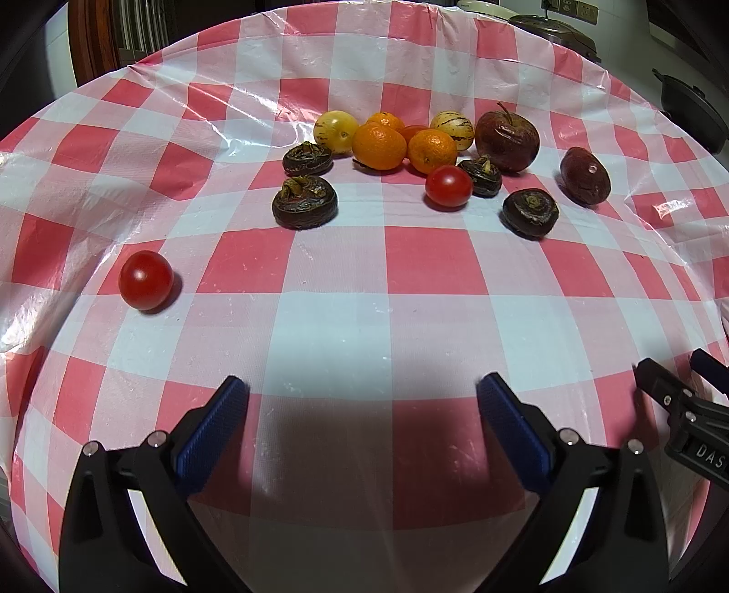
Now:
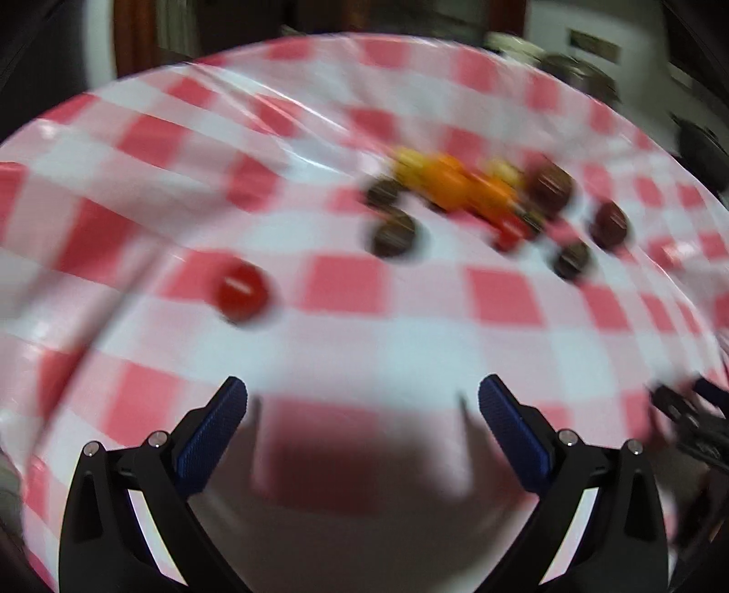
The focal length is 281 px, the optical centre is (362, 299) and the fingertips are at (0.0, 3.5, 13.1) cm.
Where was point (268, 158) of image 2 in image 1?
[200, 145]
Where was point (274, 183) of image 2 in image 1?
[206, 168]
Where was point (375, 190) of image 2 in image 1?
[291, 157]
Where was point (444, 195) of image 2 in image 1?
[372, 154]
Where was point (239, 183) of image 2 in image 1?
[170, 173]
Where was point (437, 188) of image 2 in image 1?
[364, 147]
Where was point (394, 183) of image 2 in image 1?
[316, 148]
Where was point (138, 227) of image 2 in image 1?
[77, 232]
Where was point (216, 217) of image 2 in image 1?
[149, 210]
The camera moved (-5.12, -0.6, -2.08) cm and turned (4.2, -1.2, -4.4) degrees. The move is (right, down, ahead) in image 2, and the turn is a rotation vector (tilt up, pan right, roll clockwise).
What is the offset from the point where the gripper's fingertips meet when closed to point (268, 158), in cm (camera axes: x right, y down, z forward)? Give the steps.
In image 1: (200, 145)
Lens distortion: too large to triangulate
Estimated depth ≈ 25.4 cm
Right of the camera ≈ -9.8 cm
Down from the camera ≈ -14.6 cm
From the fingertips = (right, down, depth) − fingertips = (-9.8, -14.6, 25.4) − (0.0, 3.5, 13.1) = (-9.8, -18.1, 12.3) cm
Between the fingers? no
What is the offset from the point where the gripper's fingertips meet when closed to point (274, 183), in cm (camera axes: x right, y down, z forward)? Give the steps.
In image 1: (206, 168)
Lens distortion: too large to triangulate
Estimated depth ≈ 26.4 cm
Right of the camera ≈ -9.2 cm
Down from the camera ≈ -12.1 cm
From the fingertips = (right, down, depth) − fingertips = (-9.2, -12.1, 26.4) − (0.0, 3.5, 13.1) = (-9.2, -15.6, 13.3) cm
Between the fingers? no
